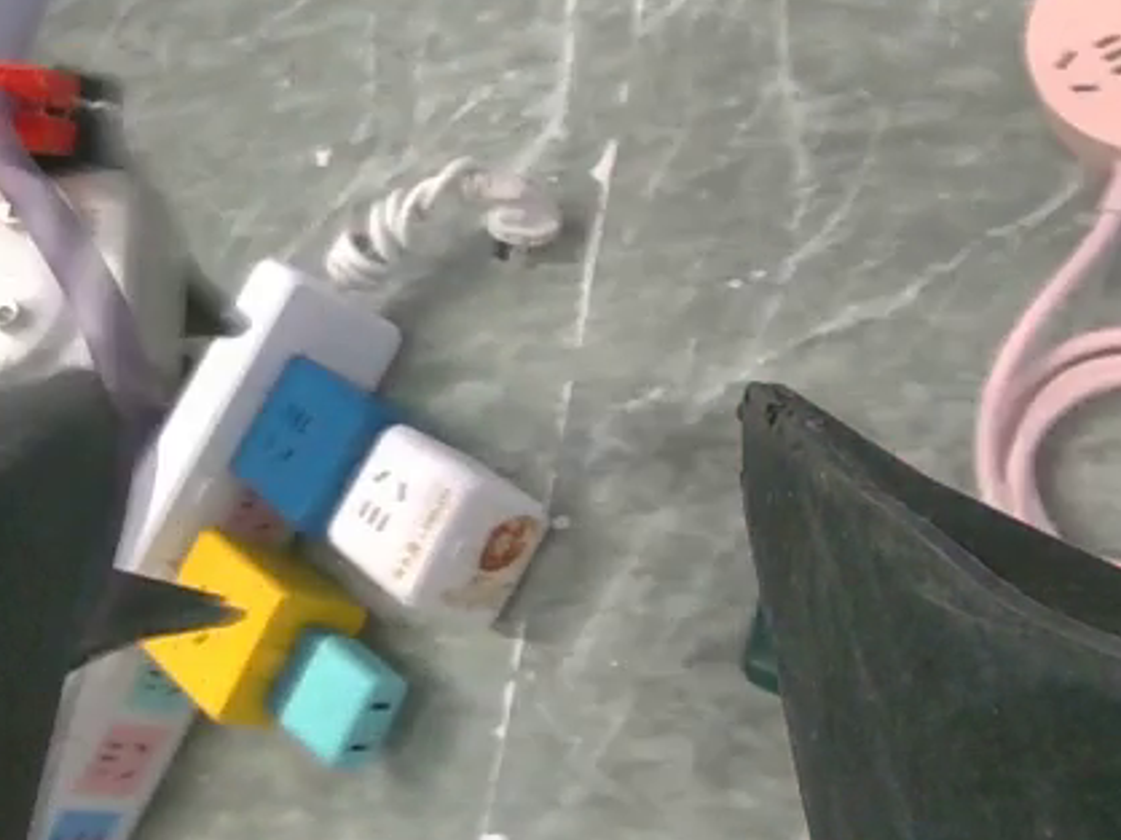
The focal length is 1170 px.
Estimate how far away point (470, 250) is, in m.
0.56
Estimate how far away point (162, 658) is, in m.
0.49
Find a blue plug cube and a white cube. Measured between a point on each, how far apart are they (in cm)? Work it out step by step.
Blue plug cube: pixel (341, 693), depth ≈ 45.7 cm
White cube: pixel (435, 524), depth ≈ 43.9 cm
Difference in the image plane ≈ 8.0 cm
Depth difference = 45.7 - 43.9 = 1.8 cm
Distance = sqrt(difference in the image plane^2 + depth difference^2) = sqrt(8.0^2 + 1.8^2) = 8.2 cm
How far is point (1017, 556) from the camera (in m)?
0.09
